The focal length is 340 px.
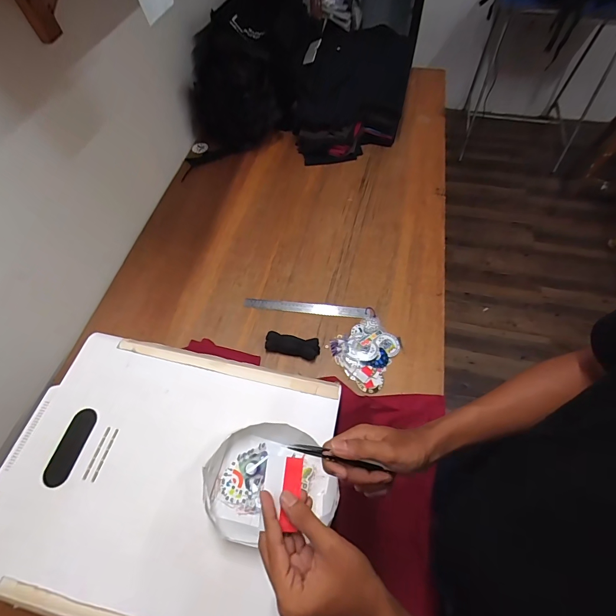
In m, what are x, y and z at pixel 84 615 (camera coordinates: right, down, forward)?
(-0.304, 0.419, 0.465)

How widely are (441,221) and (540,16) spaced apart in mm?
1712

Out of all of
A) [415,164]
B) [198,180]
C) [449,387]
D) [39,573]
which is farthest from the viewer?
[449,387]

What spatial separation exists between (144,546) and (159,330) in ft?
1.64

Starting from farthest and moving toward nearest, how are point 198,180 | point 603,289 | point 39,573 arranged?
point 603,289 > point 198,180 > point 39,573

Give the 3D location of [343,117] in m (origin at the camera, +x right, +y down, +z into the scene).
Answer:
(0.117, -0.632, 1.134)

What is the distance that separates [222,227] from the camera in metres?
1.01

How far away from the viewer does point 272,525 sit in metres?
0.33

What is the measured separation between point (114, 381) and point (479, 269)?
75.73 inches

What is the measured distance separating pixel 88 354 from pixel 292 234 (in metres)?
0.61

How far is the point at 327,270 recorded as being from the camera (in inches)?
37.55

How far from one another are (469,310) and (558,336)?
1.426 feet

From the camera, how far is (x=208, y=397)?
611 millimetres

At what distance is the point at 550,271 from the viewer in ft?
6.36

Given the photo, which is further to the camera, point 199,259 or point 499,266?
point 499,266

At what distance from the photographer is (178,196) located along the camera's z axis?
1082mm

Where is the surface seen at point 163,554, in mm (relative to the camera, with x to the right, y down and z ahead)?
(-210, 359, 497)

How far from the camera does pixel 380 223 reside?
106.7 cm

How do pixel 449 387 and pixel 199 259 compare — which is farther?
pixel 449 387

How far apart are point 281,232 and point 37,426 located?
72.4cm

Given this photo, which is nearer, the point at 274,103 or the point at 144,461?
the point at 144,461

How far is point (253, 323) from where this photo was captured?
86.8cm

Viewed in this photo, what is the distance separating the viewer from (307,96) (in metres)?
1.17
